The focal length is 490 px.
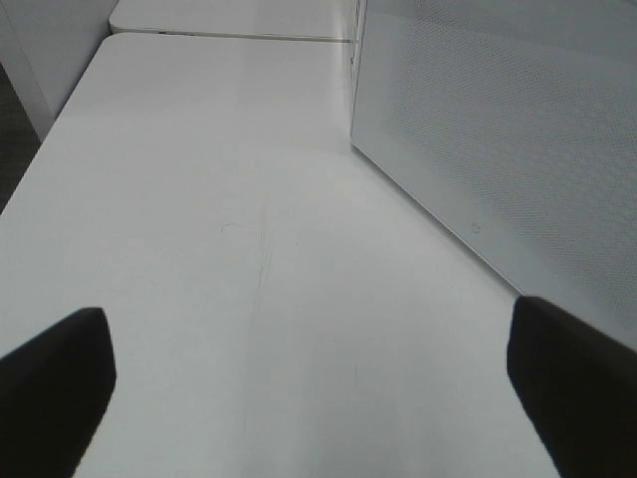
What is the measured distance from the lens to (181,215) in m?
0.470

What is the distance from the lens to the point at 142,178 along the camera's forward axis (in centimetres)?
50.3

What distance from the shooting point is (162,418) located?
34.4 cm

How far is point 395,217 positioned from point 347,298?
105mm

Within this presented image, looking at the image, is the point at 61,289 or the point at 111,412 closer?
the point at 111,412

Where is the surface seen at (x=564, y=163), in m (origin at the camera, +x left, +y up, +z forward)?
(-0.162, 0.035, 0.323)

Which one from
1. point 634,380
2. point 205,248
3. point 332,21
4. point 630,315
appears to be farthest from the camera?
point 332,21

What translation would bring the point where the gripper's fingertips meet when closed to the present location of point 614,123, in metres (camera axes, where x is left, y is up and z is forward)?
(-0.171, 0.085, 0.164)

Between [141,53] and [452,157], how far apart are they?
461mm

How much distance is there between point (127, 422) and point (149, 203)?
21.0 centimetres

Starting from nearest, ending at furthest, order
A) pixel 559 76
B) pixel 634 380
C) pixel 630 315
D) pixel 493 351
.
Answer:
pixel 634 380, pixel 559 76, pixel 630 315, pixel 493 351

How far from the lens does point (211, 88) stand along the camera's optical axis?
2.011 feet

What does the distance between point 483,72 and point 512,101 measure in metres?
0.030

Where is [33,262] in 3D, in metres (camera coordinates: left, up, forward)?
(0.246, -0.039, 0.430)

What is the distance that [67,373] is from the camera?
0.328ft

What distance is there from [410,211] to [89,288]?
29.8 cm

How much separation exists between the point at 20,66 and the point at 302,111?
0.296 m

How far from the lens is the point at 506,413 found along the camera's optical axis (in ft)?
1.155

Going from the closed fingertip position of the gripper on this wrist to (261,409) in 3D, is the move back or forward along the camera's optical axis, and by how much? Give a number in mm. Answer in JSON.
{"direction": "forward", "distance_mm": 229}

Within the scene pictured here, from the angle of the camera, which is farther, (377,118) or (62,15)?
(62,15)

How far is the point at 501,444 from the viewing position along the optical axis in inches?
13.32

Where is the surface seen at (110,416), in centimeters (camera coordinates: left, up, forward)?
(14.3, -13.9, 34.5)

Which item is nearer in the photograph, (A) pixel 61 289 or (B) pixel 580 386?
(B) pixel 580 386

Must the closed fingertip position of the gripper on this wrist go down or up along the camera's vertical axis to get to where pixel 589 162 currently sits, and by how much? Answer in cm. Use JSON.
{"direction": "up", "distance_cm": 6.6}

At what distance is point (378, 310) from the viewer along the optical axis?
1.332 feet

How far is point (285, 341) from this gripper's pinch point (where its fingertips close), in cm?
27.4

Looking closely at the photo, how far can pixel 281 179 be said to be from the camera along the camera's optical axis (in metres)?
0.507
